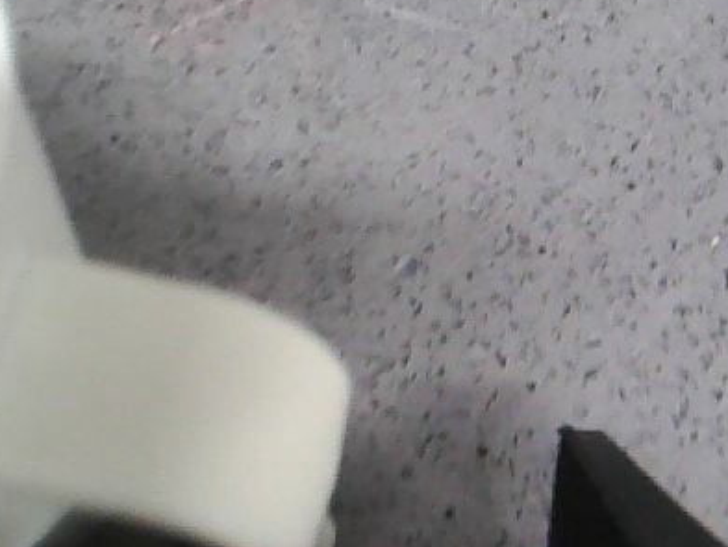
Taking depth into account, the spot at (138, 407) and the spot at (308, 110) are 129 millimeters apart.
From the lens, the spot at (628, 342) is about 168 millimeters away.
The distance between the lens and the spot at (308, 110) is 191 millimeters.
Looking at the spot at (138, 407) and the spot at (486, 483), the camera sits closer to the spot at (138, 407).
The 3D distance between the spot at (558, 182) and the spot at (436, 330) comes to 43 millimeters.
